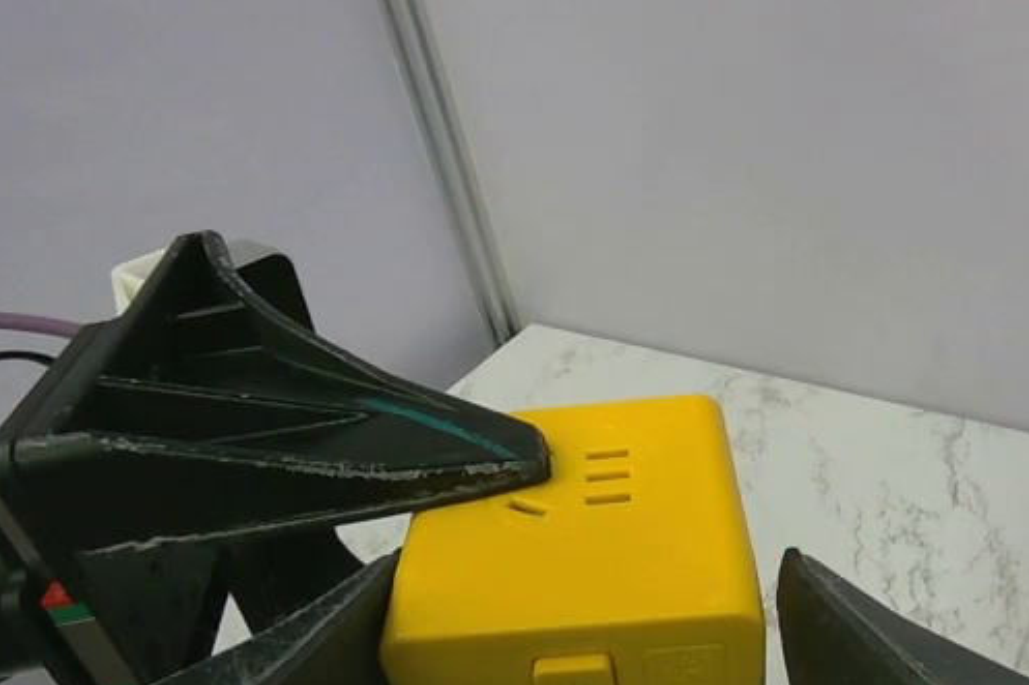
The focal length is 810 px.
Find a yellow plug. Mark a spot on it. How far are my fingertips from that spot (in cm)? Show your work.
Where the fingertips would meet: at (594, 576), depth ≈ 14.9 cm
Yellow plug: at (574, 638), depth ≈ 11.9 cm
Forward = object depth - fingertip depth = 11.9 - 14.9 = -3.0 cm
Right of the fingertips ≈ -0.3 cm
Down from the fingertips ≈ 0.5 cm
Total distance = √(forward² + right² + down²) = √((-3.0)² + (-0.3)² + 0.5²) = 3.1 cm
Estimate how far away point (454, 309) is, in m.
0.902
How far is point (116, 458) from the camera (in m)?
0.124
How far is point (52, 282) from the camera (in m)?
0.587
